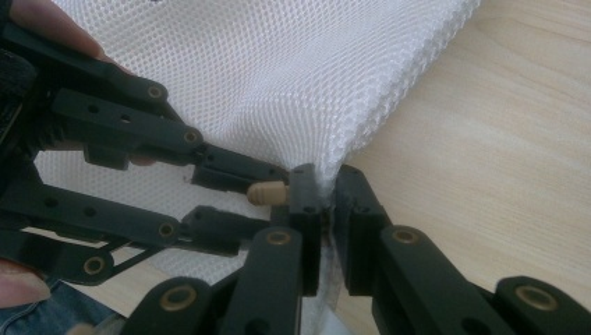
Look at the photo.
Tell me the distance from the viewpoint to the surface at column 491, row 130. Looks like 17.4 cm.
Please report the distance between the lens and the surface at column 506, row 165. It's about 17.3 cm away.
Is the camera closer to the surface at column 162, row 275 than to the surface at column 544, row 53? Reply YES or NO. NO
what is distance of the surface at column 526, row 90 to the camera Around 17.2 cm.
